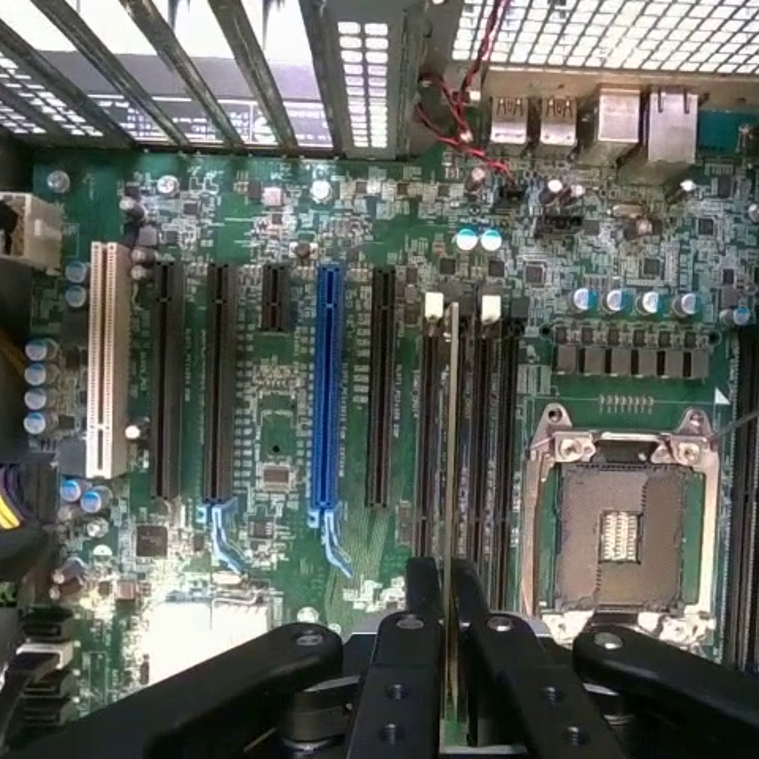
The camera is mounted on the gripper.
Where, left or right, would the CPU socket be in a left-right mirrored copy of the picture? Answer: Left.
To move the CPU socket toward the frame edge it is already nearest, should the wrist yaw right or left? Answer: Left.
